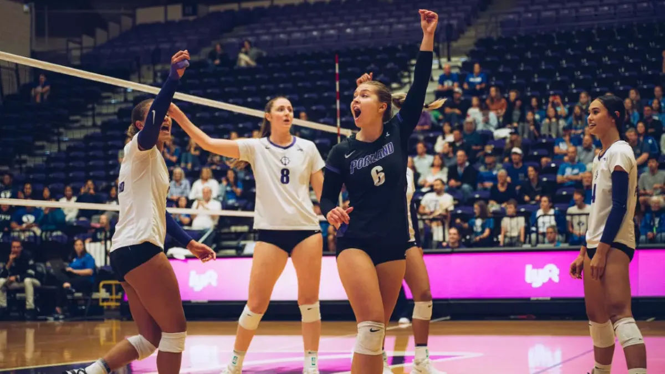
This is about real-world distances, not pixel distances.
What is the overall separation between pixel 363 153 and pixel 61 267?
9429 millimetres

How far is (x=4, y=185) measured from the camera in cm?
1244

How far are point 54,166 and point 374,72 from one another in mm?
6714

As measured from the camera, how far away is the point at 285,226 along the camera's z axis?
540 cm

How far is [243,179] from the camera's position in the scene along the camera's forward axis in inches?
540

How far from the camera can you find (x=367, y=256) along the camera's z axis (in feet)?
12.7

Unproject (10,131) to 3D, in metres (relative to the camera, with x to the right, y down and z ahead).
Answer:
(-5.86, -1.02, 14.11)

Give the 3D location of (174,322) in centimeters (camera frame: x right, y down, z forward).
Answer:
(-82, 71, 404)

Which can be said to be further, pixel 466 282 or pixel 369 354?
pixel 466 282

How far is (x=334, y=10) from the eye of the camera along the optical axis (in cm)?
2095

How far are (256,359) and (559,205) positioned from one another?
6.17 meters

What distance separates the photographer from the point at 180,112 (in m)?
4.39

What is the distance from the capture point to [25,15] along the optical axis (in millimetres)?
18906

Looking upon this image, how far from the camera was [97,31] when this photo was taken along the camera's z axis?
72.3 ft

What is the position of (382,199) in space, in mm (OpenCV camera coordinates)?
(251, 64, 3889)

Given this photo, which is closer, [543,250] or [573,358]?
[573,358]

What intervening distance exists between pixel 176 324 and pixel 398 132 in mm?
1532

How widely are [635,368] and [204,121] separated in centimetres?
1273

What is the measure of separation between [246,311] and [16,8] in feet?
53.1

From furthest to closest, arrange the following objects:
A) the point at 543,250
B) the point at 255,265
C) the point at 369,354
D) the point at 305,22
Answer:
the point at 305,22
the point at 543,250
the point at 255,265
the point at 369,354

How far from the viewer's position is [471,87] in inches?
579

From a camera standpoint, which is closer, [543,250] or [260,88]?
[543,250]

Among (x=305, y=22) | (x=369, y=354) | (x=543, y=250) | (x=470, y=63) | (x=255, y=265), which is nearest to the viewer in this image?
(x=369, y=354)
